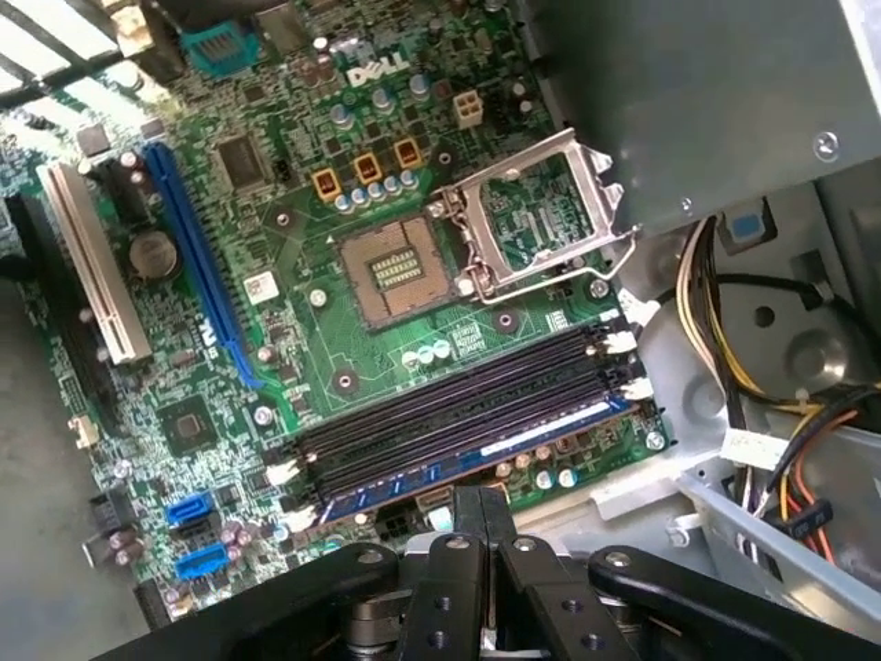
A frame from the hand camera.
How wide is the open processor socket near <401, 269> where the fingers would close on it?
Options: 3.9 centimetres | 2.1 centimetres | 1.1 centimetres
3.9 centimetres
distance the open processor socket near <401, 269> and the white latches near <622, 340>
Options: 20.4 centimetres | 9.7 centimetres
9.7 centimetres
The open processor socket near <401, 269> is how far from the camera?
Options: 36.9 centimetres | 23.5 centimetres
23.5 centimetres
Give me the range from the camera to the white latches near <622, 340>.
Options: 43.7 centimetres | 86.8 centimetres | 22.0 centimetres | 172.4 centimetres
22.0 centimetres
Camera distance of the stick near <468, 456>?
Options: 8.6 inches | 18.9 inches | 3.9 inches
8.6 inches
